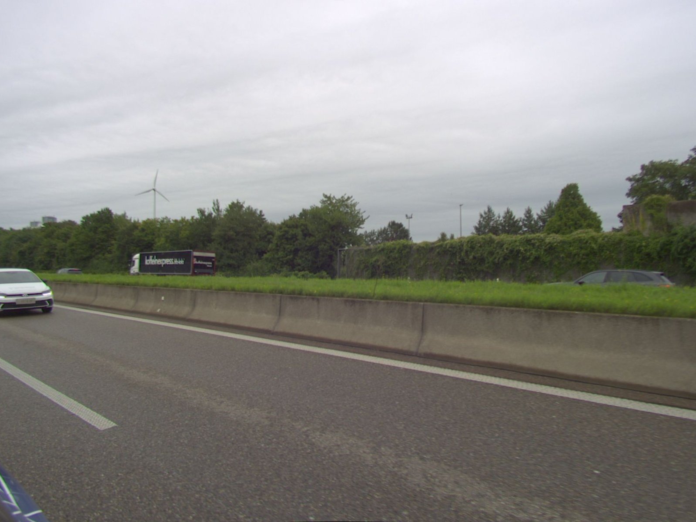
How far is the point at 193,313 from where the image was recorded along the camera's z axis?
11.3m

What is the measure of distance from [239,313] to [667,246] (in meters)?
28.9

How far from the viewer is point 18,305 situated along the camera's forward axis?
16.2 metres

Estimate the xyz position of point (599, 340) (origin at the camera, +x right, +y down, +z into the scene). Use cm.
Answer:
(306, 95, 533)

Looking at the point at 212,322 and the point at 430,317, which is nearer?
the point at 430,317

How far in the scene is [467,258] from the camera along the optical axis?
36.8 m

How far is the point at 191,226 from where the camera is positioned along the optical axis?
246ft

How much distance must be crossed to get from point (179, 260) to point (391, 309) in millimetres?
39968

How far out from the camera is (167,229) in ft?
235

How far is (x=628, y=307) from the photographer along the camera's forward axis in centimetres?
537

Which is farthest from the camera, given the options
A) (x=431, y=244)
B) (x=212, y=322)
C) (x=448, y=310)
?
(x=431, y=244)

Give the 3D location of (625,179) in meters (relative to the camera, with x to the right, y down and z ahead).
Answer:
(28.09, -8.05, 44.32)

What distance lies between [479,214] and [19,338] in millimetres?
52197

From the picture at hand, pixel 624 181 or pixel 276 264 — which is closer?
pixel 624 181

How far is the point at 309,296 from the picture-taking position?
28.5ft

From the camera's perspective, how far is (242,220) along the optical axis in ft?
214

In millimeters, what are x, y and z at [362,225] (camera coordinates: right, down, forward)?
(1782, -4412, 55594)

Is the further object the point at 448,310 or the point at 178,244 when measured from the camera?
the point at 178,244

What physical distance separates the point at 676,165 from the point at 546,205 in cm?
1308

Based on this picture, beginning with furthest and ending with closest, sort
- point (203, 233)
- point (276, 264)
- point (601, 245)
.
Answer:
point (203, 233), point (276, 264), point (601, 245)

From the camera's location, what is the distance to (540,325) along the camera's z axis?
5.78m

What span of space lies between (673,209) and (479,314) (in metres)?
29.7

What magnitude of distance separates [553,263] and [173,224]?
63.9 metres
